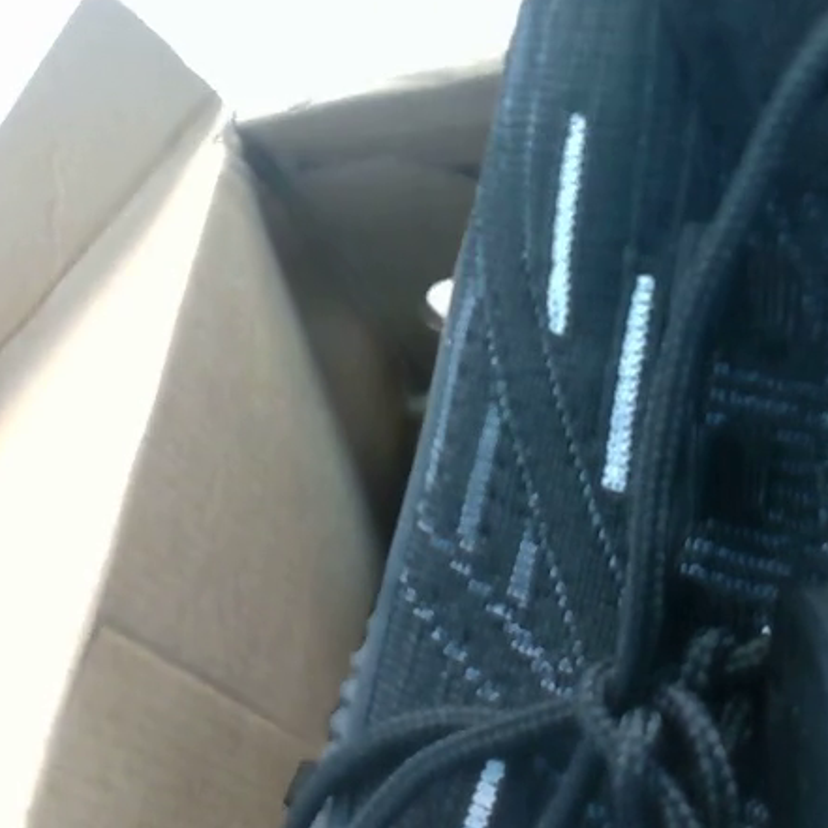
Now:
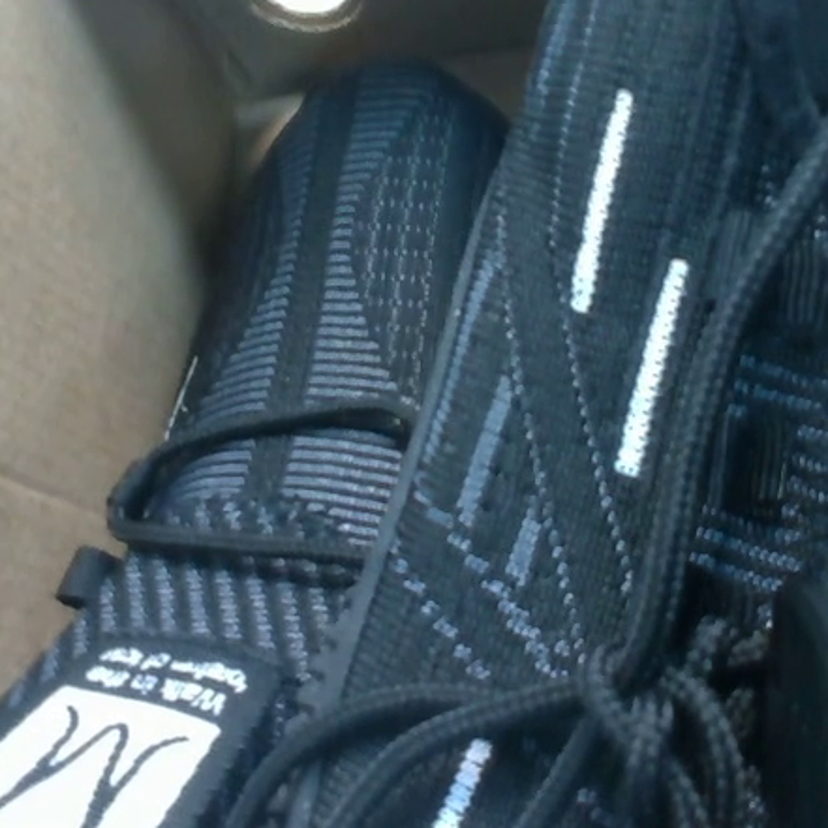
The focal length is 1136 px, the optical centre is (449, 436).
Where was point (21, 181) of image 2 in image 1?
[263, 464]
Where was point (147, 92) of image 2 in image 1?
[347, 391]
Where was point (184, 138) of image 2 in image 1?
[371, 424]
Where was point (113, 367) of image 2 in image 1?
[315, 612]
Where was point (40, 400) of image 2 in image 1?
[265, 639]
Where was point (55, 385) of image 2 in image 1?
[275, 627]
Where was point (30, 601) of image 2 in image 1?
[250, 811]
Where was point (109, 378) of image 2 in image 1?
[312, 621]
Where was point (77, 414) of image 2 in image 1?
[289, 651]
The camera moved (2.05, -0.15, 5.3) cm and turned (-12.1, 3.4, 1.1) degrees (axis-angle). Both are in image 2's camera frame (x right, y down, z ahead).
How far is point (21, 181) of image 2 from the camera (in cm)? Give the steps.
Match in image 1: (263, 464)
Lens distortion: small
With the camera's turn undone = (263, 464) rotated by (12.1, -3.4, -1.1) degrees = (187, 225)
Shift in x = 187 - 21 = 166 px
Pixels from centre = 187 - 449 = -262 px
Depth = (focal length × move right - pixels from centre × move ahead) / shift = (1136 × 2.05 - (-262) × 5.3) / 166 = (2328.8 - (-1388.6)) / 166 = 3717.4 / 166 = 22.4 cm
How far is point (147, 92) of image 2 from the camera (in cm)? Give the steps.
Match in image 1: (347, 391)
Lens distortion: small
With the camera's turn undone = (347, 391) rotated by (12.1, -3.4, -1.1) degrees = (271, 146)
Shift in x = 271 - 147 = 124 px
Pixels from centre = 271 - 449 = -178 px
Depth = (focal length × move right - pixels from centre × move ahead) / shift = (1136 × 2.05 - (-178) × 5.3) / 124 = (2328.8 - (-943.4)) / 124 = 3272.2 / 124 = 26.4 cm
